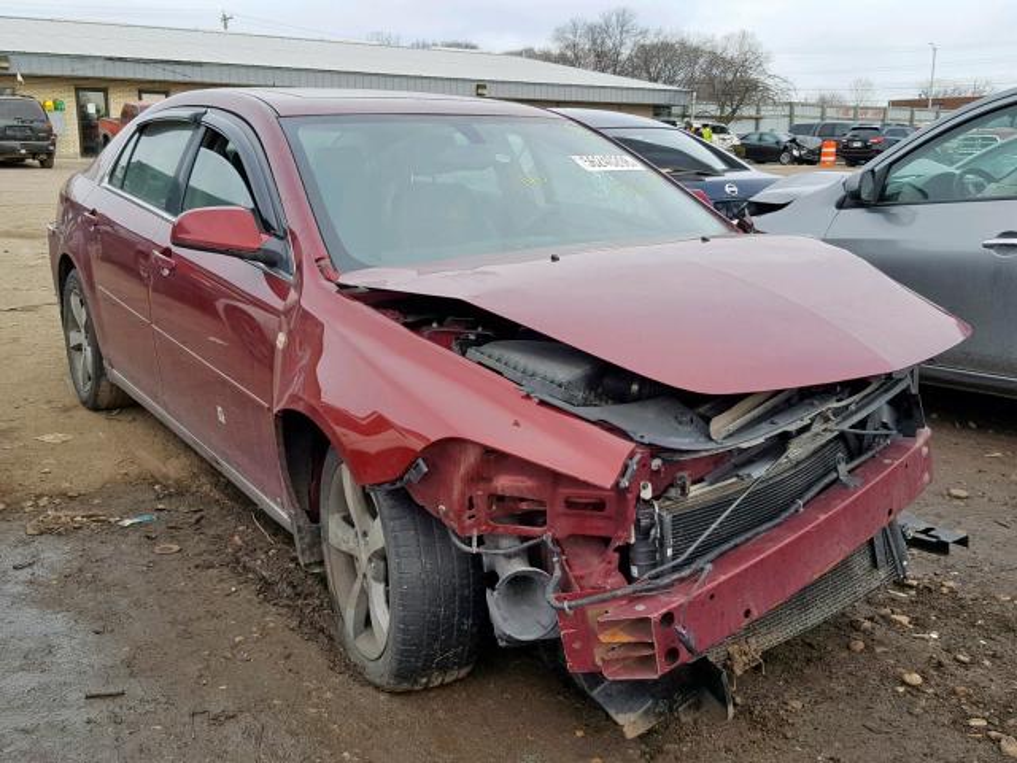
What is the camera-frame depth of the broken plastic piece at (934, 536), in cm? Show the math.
Edge pixels: (899, 523), (969, 545)
Physical size across the line of sight ~ 24.6 cm
Apparent size = sqrt((969 - 899)**2 + (545 - 523)**2) = 73 px
Focal length ~ 990 px
Distance from the camera = focal length * physical size / apparent size = 990 * 24.6 / 73 = 333.6 cm
